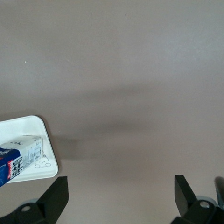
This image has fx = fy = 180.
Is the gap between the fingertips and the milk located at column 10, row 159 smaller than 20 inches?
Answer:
yes
